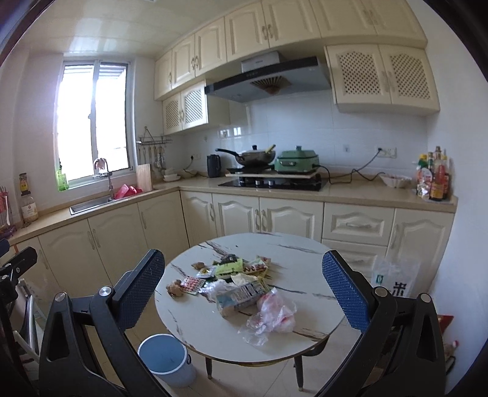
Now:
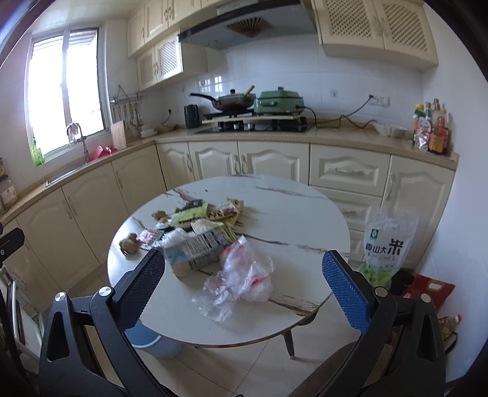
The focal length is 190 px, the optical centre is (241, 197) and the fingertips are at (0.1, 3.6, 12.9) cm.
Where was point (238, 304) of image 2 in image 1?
[271, 334]
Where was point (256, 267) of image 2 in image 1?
[285, 309]
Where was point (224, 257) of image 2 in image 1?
[261, 302]
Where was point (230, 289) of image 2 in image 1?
[266, 324]
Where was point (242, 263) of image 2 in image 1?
[274, 306]
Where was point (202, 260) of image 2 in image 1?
[243, 305]
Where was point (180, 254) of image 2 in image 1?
[228, 300]
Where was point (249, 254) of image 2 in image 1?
[279, 300]
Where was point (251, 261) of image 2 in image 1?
[281, 305]
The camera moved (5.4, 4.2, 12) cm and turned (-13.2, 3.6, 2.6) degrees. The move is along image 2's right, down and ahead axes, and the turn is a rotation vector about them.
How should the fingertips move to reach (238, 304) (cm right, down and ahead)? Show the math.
Same point in image 1: (271, 334)
Lens distortion: too large to triangulate
Estimated depth: about 24.6 cm
Right of the camera: about -0.5 cm
Down from the camera: about 15.7 cm
From the fingertips = (right, down, depth) - fingertips = (-0.5, 15.7, 24.6) - (0.1, 3.6, 12.9) = (-0.6, 12.1, 11.7) cm
Would the fingertips close on that exact spot? no
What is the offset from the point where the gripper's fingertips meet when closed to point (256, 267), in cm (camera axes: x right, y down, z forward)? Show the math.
Same point in image 1: (285, 309)
Lens distortion: too large to triangulate
Estimated depth: about 26.4 cm
Right of the camera: about 2.2 cm
Down from the camera: about 10.3 cm
From the fingertips = (right, down, depth) - fingertips = (2.2, 10.3, 26.4) - (0.1, 3.6, 12.9) = (2.1, 6.7, 13.5) cm
Would the fingertips close on that exact spot? no
